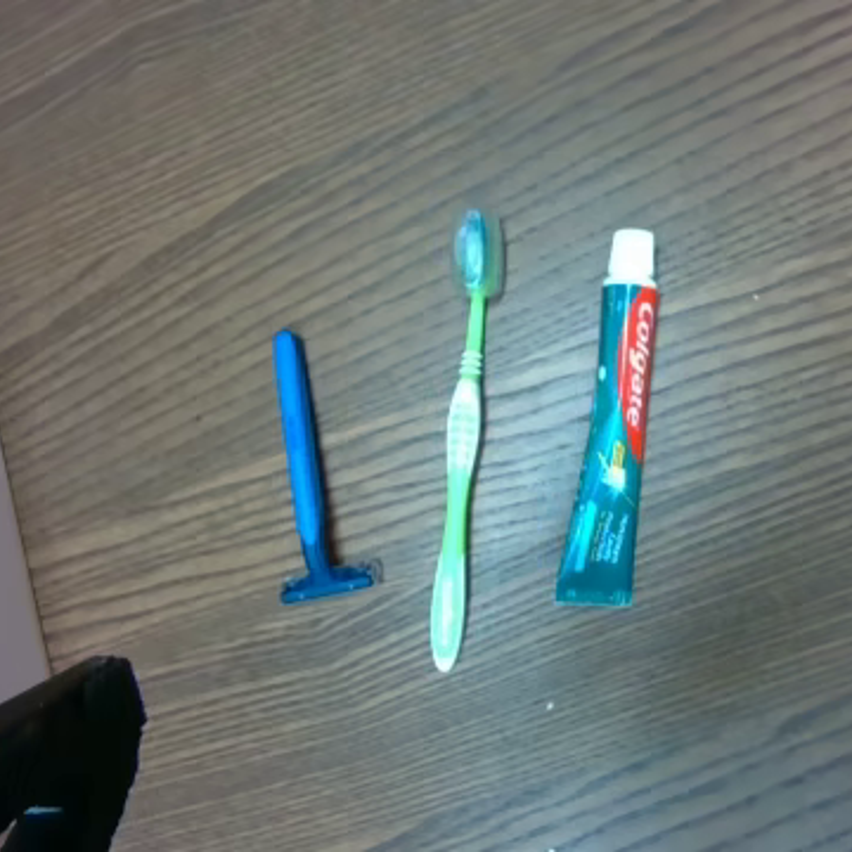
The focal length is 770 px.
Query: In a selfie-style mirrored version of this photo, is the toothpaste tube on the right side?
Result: No.
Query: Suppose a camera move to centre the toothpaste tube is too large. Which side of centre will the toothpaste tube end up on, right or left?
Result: Left.
